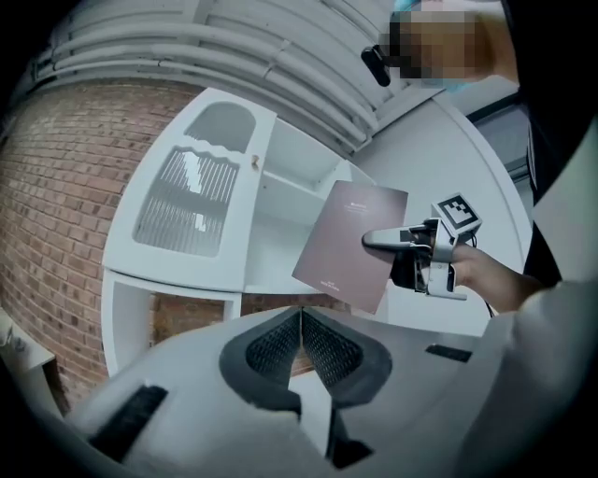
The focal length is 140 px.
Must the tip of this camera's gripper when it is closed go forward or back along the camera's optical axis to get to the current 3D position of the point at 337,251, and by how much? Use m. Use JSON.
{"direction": "forward", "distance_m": 0.141}

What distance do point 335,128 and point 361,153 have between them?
0.461m

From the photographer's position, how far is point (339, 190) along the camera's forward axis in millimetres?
292

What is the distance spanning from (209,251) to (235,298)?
4.32 inches

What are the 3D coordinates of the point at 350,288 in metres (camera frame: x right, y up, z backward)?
(0.087, -0.085, -0.222)

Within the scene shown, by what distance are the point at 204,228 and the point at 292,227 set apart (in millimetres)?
458

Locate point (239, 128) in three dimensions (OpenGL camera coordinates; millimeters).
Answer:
(-186, 348, -358)

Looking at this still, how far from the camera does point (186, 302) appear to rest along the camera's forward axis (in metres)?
0.410

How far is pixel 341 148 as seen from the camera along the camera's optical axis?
1.342m

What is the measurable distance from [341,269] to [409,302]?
89.6cm

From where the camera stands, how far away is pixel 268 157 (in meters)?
0.655

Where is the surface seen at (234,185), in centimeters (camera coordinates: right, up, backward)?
(-15.3, 12.8, -30.9)

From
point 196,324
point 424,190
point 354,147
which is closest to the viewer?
point 196,324

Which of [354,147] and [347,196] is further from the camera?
[354,147]

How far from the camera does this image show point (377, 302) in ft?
0.655

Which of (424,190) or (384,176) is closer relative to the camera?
(424,190)

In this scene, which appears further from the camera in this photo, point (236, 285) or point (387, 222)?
point (236, 285)

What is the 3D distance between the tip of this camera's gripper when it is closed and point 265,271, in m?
0.481

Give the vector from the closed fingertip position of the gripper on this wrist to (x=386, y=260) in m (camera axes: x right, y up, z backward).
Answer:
(0.139, 0.017, -0.103)

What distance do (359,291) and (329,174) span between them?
0.692 meters

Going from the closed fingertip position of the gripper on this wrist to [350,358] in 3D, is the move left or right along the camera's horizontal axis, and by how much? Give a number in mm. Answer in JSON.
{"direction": "right", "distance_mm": 19}

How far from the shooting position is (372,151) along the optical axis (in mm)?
1222

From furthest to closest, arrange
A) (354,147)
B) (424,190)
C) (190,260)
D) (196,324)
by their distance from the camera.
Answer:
(354,147) > (424,190) > (196,324) > (190,260)

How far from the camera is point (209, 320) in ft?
1.432

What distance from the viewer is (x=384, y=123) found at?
3.398 feet

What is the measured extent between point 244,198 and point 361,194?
0.854 feet

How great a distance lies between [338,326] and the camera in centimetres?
7.6
